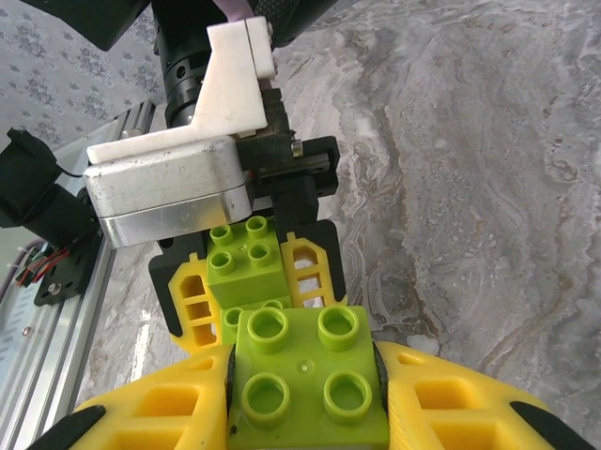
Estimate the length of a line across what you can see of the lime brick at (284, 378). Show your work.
Physical size ≈ 3.1 cm
Edge pixels: (234, 378), (377, 378)
Apparent size = 377 - 234 = 143 px
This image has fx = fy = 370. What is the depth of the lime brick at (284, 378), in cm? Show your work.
Depth = focal length * physical size / apparent size = 370 * 3.1 / 143 = 8.0 cm
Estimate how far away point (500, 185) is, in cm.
26.8
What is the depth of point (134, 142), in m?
0.097
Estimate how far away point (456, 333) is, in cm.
22.1
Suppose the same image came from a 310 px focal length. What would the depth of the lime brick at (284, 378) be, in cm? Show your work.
Depth = focal length * physical size / apparent size = 310 * 3.1 / 143 = 6.7 cm
